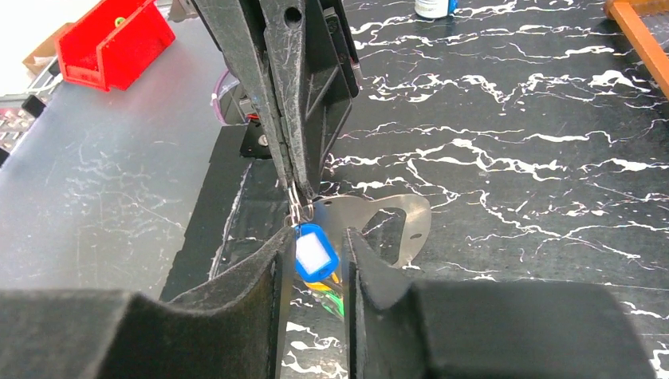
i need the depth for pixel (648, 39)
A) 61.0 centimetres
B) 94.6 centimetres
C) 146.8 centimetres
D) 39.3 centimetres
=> D)
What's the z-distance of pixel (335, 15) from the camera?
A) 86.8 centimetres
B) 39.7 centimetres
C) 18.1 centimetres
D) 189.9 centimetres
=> C)
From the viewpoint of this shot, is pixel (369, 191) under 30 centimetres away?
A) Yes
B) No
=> B)
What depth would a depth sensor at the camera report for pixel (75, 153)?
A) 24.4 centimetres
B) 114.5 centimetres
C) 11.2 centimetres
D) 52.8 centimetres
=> D)
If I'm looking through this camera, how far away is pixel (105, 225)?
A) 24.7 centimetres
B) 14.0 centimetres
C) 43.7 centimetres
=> C)
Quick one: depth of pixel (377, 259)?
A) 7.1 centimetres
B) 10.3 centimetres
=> B)
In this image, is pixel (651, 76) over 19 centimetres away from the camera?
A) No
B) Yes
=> B)
